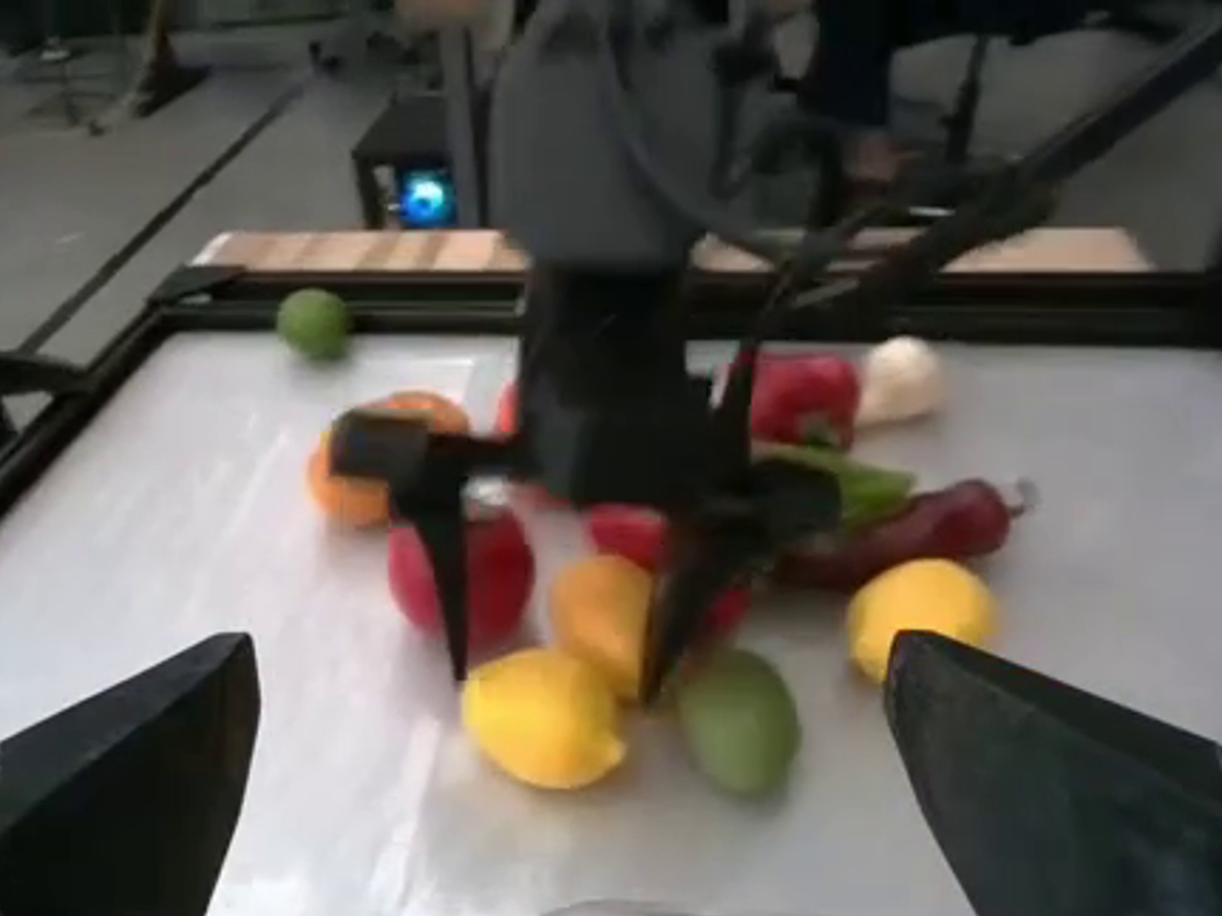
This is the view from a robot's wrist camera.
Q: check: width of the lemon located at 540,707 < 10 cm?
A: yes
